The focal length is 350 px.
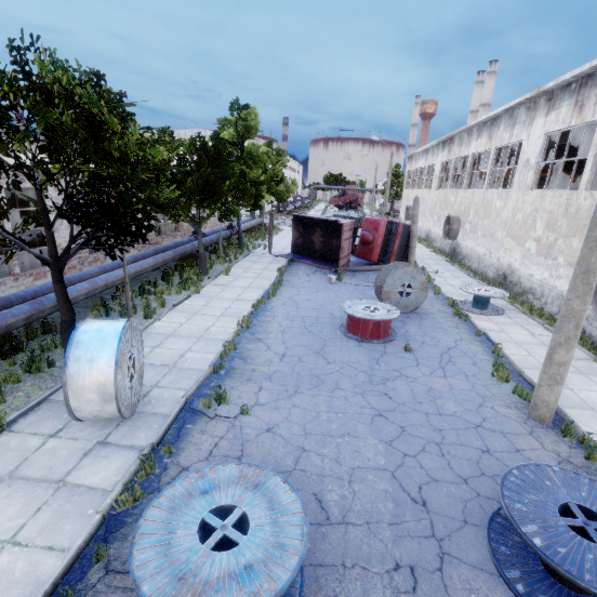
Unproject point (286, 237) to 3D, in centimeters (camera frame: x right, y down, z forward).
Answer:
(-120, -605, 3450)

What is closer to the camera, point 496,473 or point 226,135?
point 496,473

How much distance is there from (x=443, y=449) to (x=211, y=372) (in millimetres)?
5916

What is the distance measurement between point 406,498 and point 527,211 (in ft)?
56.1

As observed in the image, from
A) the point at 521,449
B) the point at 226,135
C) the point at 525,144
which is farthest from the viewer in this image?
the point at 226,135

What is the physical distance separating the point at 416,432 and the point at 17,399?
8898mm

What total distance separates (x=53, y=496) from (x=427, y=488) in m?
6.19

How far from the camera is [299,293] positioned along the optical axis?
54.8 feet

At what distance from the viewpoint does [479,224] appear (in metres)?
23.1

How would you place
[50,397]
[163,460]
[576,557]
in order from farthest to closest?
[50,397]
[163,460]
[576,557]

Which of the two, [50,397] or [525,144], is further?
[525,144]

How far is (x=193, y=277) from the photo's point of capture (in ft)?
60.5

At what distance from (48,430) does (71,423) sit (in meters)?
0.40

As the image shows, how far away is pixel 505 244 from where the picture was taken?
19334 millimetres

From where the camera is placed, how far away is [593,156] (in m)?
13.1

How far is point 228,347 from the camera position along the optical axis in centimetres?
1043

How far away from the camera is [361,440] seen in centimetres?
710

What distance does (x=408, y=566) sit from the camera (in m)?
4.74

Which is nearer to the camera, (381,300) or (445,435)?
(445,435)

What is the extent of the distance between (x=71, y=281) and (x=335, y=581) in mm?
12705

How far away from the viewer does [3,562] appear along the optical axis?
4578 mm

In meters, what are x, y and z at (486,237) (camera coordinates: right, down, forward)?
(12.03, -3.90, 21.96)

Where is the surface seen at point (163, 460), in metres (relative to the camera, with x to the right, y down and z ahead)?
(-2.46, 2.97, 6.37)
